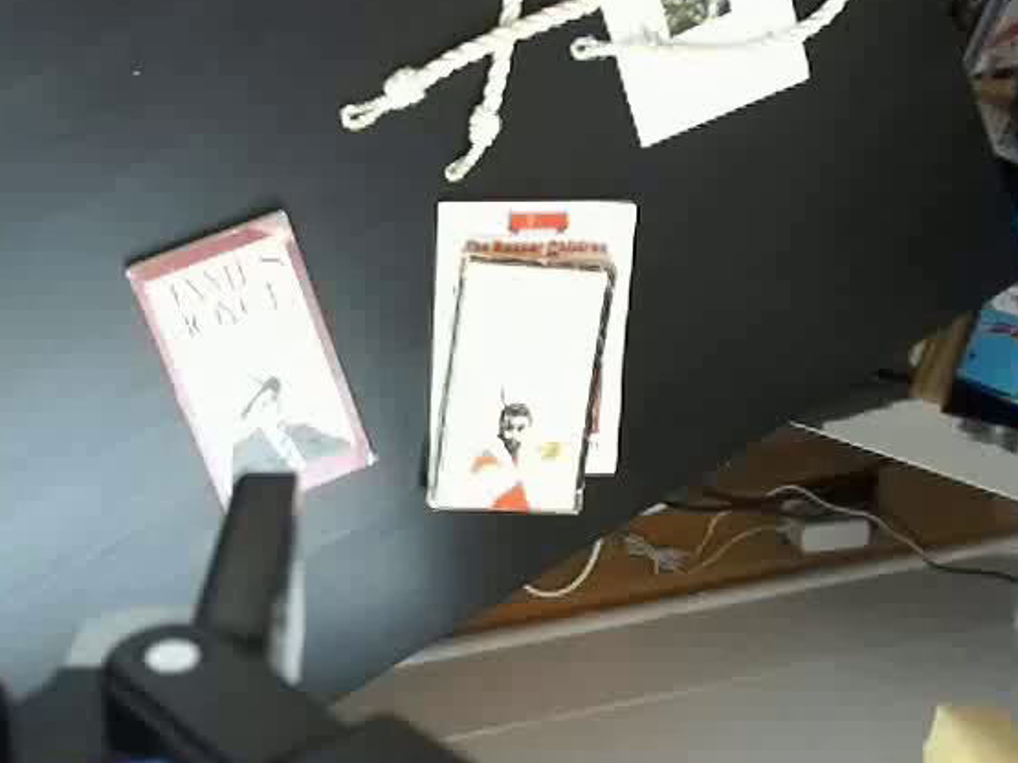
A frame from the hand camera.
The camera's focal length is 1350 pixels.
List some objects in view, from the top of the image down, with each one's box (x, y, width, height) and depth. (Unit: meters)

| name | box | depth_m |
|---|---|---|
| white paperback book | [427, 202, 209, 275] | 0.906 |
| white paperback book | [429, 257, 185, 257] | 0.908 |
| white box | [781, 517, 92, 39] | 1.488 |

